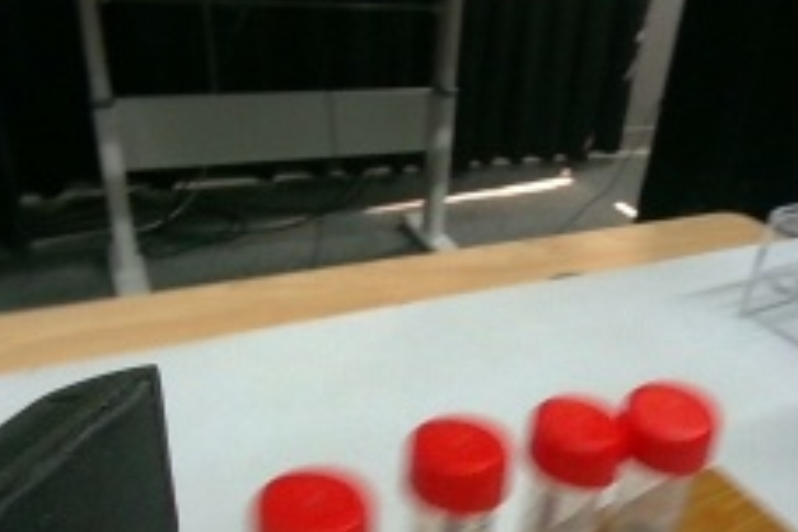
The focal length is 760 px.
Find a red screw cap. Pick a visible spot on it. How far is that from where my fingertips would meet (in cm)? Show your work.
Where the fingertips would meet: at (537, 419), depth ≈ 11.4 cm
Red screw cap: at (579, 446), depth ≈ 15.3 cm
Ahead = object depth - fingertip depth = 15.3 - 11.4 = 3.9 cm
Right of the fingertips ≈ 1.2 cm
Down from the fingertips ≈ 0.8 cm
Total distance = sqrt(ahead^2 + right^2 + down^2) = sqrt(3.9^2 + 1.2^2 + 0.8^2) = 4.2 cm
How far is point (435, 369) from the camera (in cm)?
40.8
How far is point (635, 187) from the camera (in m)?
2.559
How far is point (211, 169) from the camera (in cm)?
213.0
